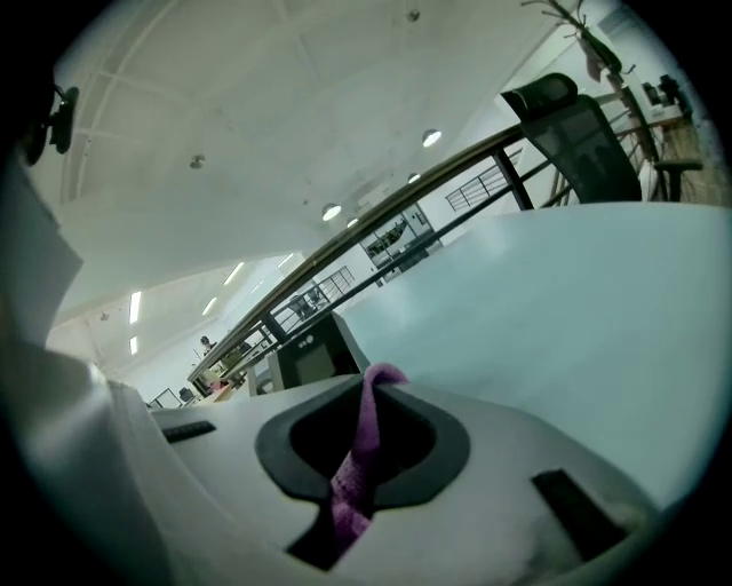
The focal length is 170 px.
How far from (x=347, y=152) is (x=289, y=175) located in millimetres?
1444

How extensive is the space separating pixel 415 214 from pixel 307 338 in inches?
296.39

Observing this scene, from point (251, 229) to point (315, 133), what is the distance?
2265mm

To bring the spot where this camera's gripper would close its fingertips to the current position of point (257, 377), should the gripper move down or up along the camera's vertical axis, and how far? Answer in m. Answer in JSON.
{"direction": "down", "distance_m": 0.065}

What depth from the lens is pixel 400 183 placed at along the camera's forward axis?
536.7 cm

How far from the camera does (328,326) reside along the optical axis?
19.0 cm

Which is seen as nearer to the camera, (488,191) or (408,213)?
(488,191)

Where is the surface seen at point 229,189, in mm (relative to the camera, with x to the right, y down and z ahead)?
(-2473, -1768, 2360)

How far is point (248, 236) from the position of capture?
9.836 ft

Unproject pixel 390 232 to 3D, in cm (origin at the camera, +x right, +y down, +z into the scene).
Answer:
(100.3, -232.1, 707.6)

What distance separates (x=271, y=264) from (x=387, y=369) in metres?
5.916

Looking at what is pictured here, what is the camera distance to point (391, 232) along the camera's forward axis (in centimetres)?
707.2

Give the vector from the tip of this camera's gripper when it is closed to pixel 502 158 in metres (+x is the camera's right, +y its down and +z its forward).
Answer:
(0.602, -0.619, 0.423)

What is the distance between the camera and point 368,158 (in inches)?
157.03

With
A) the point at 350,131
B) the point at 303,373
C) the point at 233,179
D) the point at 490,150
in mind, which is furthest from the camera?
the point at 350,131

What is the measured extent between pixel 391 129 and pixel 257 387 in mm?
5111

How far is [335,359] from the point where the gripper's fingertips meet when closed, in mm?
74

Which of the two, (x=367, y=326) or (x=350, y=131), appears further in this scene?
(x=350, y=131)

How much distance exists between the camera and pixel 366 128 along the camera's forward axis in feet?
9.801

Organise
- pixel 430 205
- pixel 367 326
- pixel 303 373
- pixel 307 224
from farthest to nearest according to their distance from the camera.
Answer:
pixel 430 205 > pixel 307 224 > pixel 367 326 > pixel 303 373

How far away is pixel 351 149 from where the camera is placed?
338.1cm

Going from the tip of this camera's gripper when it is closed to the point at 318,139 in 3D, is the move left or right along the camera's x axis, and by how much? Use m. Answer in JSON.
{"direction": "left", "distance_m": 0.931}

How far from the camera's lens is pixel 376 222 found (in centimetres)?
67.0

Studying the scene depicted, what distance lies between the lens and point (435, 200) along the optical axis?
6.017m

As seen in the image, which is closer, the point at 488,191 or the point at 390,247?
the point at 488,191

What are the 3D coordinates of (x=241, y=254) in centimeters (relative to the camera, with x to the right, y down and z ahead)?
(-235.8, -62.4, 281.3)

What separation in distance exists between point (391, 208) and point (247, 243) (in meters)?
3.431
